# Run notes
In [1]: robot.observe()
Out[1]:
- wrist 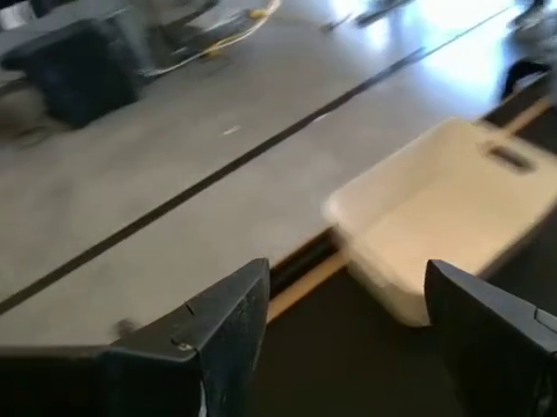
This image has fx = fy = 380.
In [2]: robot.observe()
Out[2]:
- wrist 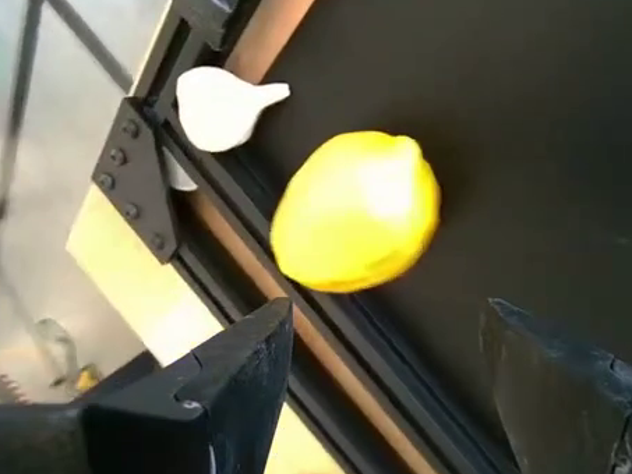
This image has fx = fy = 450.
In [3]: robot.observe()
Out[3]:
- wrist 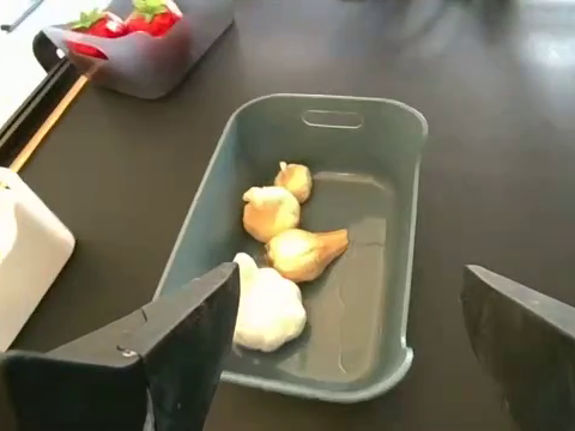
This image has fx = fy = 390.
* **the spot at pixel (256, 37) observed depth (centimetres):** 48
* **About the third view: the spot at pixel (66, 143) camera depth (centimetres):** 44
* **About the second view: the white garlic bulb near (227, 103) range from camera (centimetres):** 18
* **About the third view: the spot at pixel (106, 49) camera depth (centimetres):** 41
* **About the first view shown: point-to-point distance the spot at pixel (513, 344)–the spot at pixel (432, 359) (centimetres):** 29
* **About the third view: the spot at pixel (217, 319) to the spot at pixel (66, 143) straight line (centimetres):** 42
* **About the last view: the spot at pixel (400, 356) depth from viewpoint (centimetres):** 20
